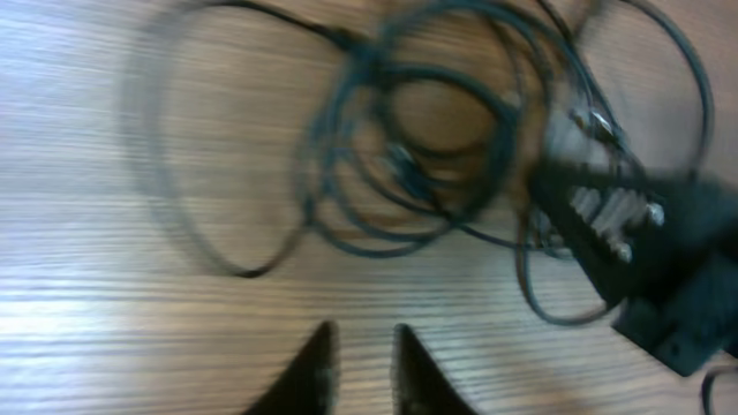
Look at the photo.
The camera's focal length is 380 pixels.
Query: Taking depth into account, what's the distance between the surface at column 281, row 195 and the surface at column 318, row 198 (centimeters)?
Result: 1.8 cm
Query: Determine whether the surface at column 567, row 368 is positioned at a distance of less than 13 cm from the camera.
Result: no
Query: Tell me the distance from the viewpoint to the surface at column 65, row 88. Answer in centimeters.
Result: 14.1 cm
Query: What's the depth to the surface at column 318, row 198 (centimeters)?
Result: 18.4 cm
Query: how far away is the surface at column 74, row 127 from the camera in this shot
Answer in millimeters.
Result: 145 mm
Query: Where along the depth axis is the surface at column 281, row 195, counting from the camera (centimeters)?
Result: 17.8 cm
